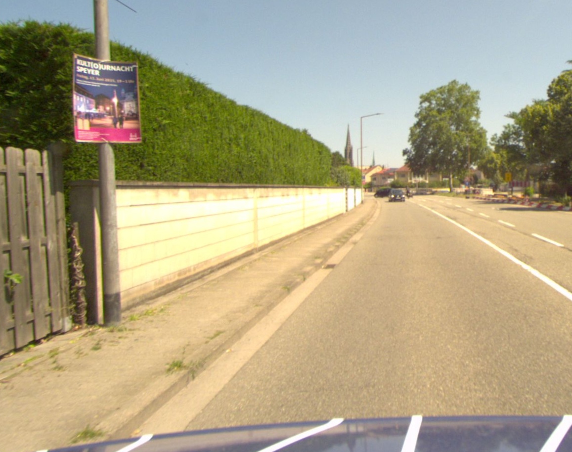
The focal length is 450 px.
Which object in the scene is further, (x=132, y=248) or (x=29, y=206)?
(x=132, y=248)

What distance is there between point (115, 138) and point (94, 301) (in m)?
1.69

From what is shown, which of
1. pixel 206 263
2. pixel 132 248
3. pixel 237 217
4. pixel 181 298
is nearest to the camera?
pixel 132 248

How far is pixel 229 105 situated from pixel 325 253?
13.9 feet

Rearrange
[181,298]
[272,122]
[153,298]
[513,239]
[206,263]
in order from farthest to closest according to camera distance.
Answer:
[272,122] > [513,239] > [206,263] > [181,298] > [153,298]

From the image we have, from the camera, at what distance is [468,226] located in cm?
1543

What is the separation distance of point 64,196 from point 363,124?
39280mm

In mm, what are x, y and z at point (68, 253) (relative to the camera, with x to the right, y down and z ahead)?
(-2065, 255, 5482)

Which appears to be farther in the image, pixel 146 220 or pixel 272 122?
pixel 272 122

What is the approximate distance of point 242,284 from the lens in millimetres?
8210

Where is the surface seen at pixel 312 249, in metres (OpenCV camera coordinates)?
(0.83, 0.62, 12.29)

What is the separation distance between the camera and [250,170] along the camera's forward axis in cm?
1274

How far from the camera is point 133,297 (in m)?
6.48

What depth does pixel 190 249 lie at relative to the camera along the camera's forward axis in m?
7.84

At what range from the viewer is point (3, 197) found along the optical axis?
4895 mm

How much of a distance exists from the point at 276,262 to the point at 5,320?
5863mm

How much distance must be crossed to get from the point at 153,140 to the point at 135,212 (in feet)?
7.81

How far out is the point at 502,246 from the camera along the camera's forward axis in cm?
1003

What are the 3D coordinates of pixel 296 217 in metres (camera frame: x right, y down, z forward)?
(0.51, -0.25, 14.63)

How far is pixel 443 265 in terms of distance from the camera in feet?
27.5

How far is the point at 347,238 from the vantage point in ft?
47.8

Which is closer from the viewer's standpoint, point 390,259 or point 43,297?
point 43,297

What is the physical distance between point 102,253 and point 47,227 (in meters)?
0.54
